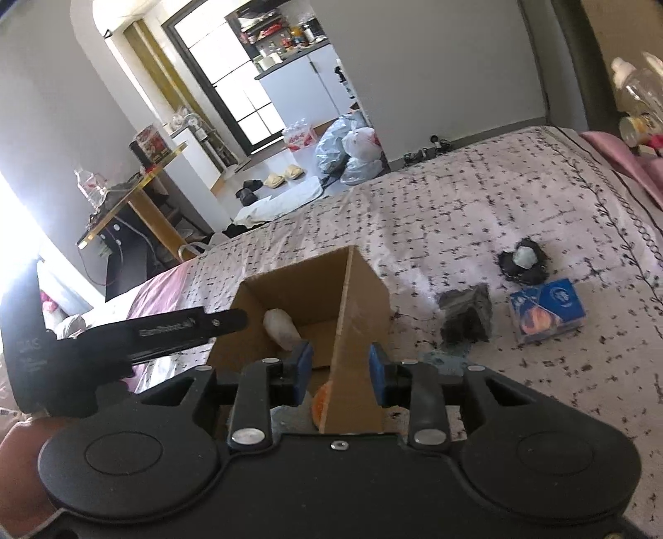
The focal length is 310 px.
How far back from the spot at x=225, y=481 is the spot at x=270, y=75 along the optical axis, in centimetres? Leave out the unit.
211.8
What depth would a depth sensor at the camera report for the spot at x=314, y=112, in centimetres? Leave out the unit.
239.9
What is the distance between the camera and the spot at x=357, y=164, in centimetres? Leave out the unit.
153.1
